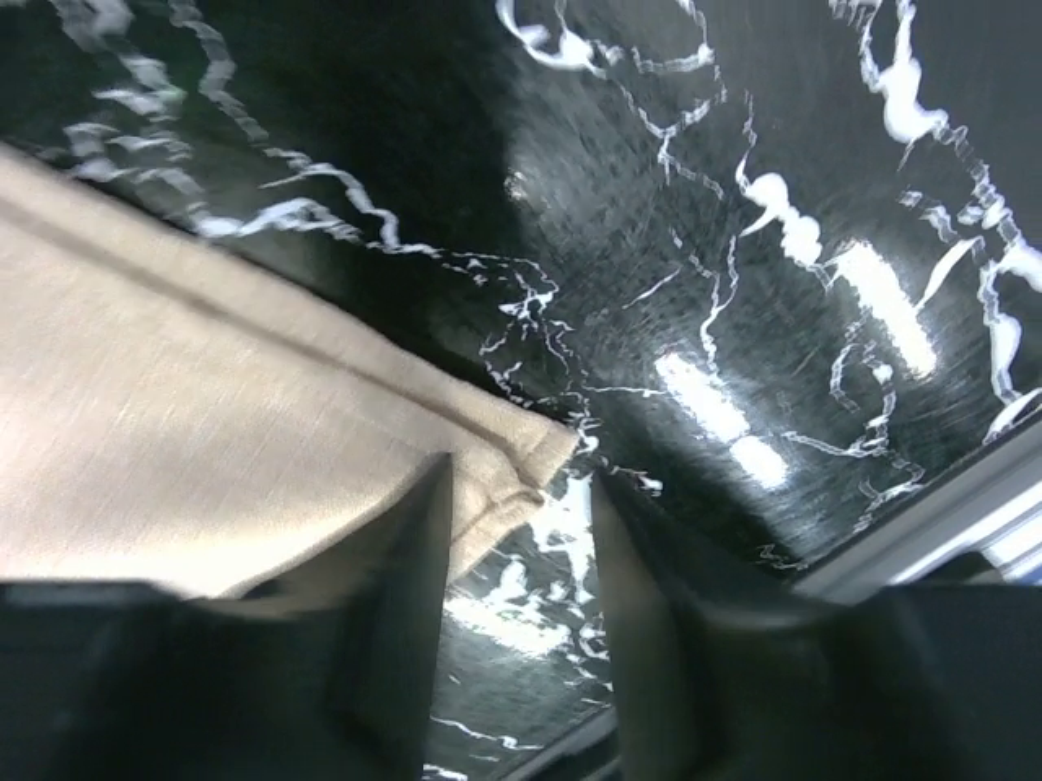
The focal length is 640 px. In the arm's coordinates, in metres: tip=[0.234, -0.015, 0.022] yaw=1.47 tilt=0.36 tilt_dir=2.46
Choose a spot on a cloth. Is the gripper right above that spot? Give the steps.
Cloth: at (204, 423)
Spot straight below the gripper: (507, 439)
Offset right in the image ≈ -0.069 m
Offset up in the image ≈ 0.016 m
Image right, in the arm's axes = (cos(yaw), sin(yaw)) = (cos(1.47), sin(1.47)) = (0.101, 0.995)
Image up, in the arm's axes = (-sin(yaw), cos(yaw)) = (-0.995, 0.101)
Move = offset right · image right + offset up · image up = -0.069 · (0.101, 0.995) + 0.016 · (-0.995, 0.101) = (-0.023, -0.067) m
Goal = tip + move = (0.234, -0.015) + (-0.023, -0.067) = (0.211, -0.082) m
Length of the move = √((-0.023)² + (-0.067)²) = 0.071 m
Lined up (within 0.02 m)? 0.071 ≥ 0.02, so no
